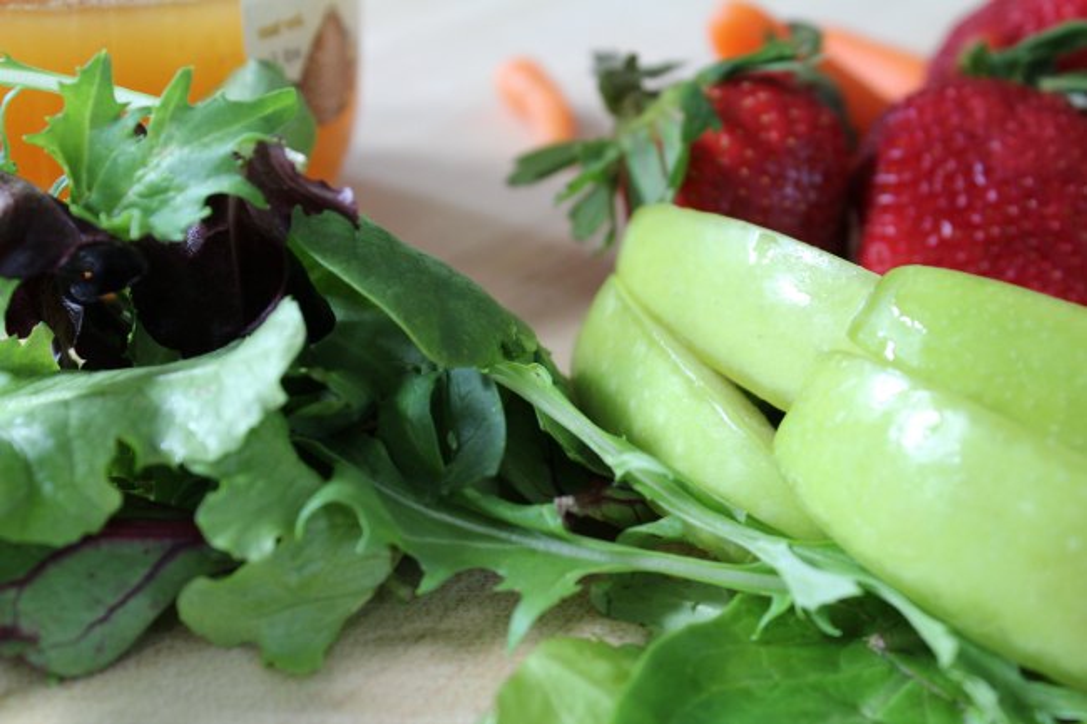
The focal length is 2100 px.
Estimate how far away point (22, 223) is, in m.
0.249
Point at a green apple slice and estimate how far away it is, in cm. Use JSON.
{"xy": [679, 412], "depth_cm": 27.1}
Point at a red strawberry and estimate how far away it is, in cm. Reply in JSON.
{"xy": [714, 146], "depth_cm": 34.5}
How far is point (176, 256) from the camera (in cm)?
25.9
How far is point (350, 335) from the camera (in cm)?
26.6
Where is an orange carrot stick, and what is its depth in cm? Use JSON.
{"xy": [875, 62], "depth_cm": 45.2}
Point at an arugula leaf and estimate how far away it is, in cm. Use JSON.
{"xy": [495, 540], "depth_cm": 25.8}
